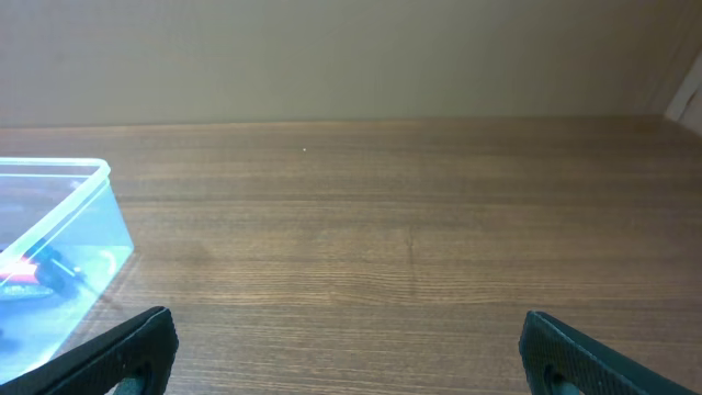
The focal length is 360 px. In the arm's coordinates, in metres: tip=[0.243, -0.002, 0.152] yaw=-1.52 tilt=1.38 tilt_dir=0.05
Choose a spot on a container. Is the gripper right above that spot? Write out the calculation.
Container: at (67, 247)
Where the gripper would land: below the picture
Gap right in the picture: about -0.213 m
Gap up in the picture: about 0.136 m
Picture right, in the arm's axes = (cos(yaw), sin(yaw)) = (cos(-1.52), sin(-1.52)) = (0.051, -0.999)
Picture up, in the arm's axes = (-sin(yaw), cos(yaw)) = (0.999, 0.051)
Move = gap right * picture right + gap up * picture up = -0.213 * (0.051, -0.999) + 0.136 * (0.999, 0.051) = (0.125, 0.220) m
New position = tip + move = (0.243, -0.002) + (0.125, 0.220) = (0.368, 0.218) m
Length of the move = sqrt(0.125^2 + 0.220^2) = 0.253 m
Lined up (within 0.02 m)? 0.253 >= 0.02, so no
